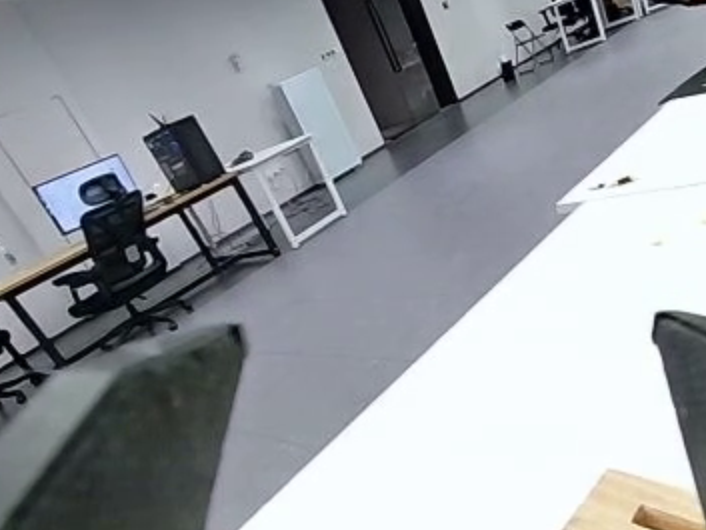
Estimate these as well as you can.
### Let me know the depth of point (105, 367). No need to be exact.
Looks like 7 cm.

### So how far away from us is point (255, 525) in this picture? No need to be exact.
Approximately 48 cm.

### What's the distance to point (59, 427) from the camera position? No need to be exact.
Around 6 cm.

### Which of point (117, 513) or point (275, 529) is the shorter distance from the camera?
Point (117, 513), it seems.

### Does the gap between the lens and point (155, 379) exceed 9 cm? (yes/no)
no

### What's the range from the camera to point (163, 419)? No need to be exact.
It's roughly 8 cm from the lens.

